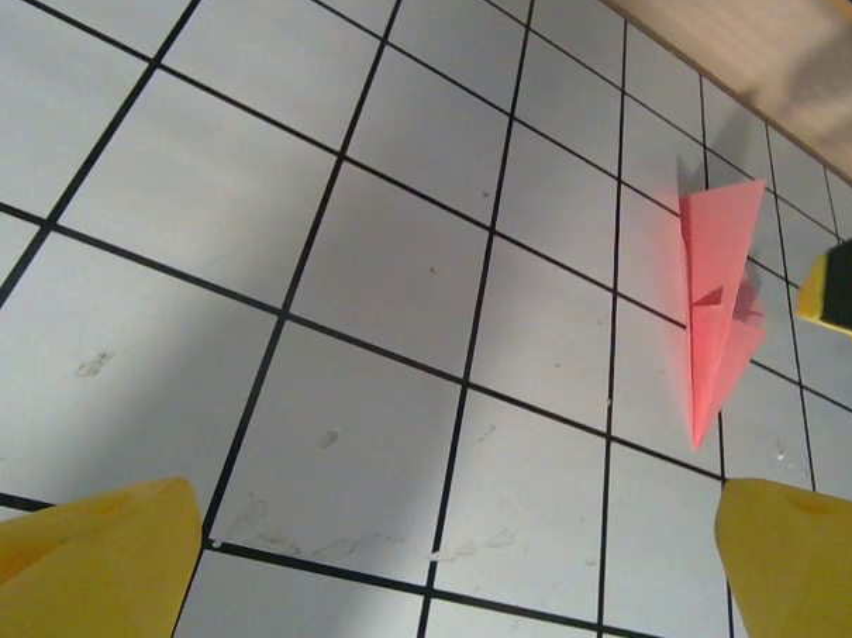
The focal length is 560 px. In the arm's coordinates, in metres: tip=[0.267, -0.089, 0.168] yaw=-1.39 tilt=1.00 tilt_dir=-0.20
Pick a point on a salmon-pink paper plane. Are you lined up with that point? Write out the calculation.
Salmon-pink paper plane: at (718, 216)
Where the gripper would land, going straight down: (250, 535)
Error right in the image: about 0.303 m
Error up in the image: about 0.230 m
Image right, in the arm's axes = (cos(yaw), sin(yaw)) = (cos(-1.39), sin(-1.39)) = (0.180, -0.984)
Image up, in the arm's axes = (-sin(yaw), cos(yaw)) = (0.984, 0.180)
Move = error right * image right + error up * image up = 0.303 * (0.180, -0.984) + 0.230 * (0.984, 0.180) = (0.281, -0.257) m
New position = tip + move = (0.267, -0.089) + (0.281, -0.257) = (0.548, -0.346) m
Distance to move = sqrt(0.281^2 + (-0.257)^2) = 0.381 m
Lined up (within 0.02 m)? 0.381 >= 0.02, so no
